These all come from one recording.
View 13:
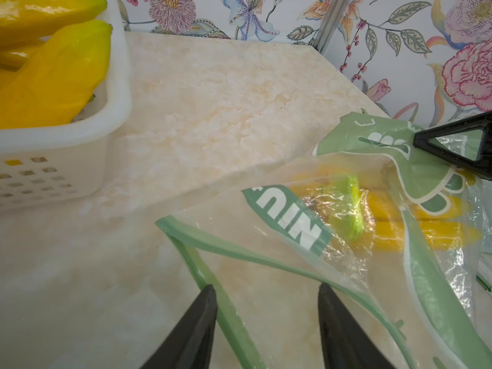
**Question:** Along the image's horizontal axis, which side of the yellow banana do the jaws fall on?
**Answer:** right

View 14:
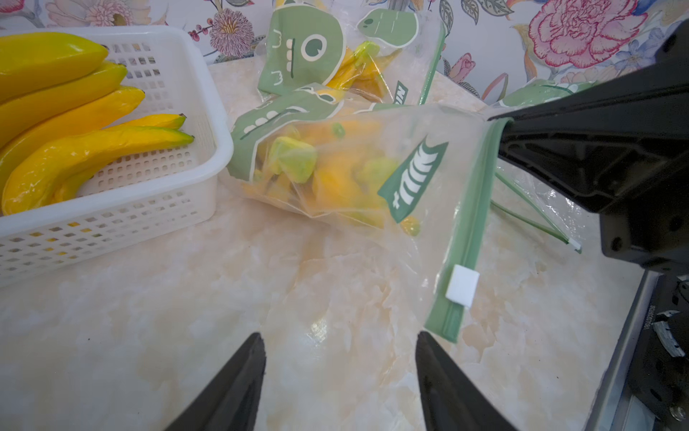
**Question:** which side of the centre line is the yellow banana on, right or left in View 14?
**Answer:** left

